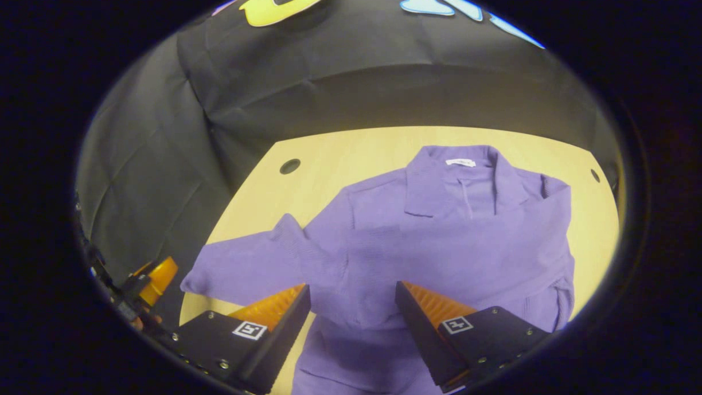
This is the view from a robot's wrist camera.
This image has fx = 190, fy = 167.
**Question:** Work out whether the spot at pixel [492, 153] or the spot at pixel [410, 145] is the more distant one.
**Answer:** The spot at pixel [410, 145].

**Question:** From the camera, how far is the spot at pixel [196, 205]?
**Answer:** 700 mm.

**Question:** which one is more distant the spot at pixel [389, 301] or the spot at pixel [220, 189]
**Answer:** The spot at pixel [220, 189].

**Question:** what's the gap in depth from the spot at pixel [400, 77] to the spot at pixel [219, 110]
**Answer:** 155 mm.

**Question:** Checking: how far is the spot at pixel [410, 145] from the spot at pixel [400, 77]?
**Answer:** 184 mm.

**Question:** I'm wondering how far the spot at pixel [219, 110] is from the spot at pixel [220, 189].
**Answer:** 452 mm.

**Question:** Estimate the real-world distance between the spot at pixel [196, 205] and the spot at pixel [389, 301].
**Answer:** 1005 mm.

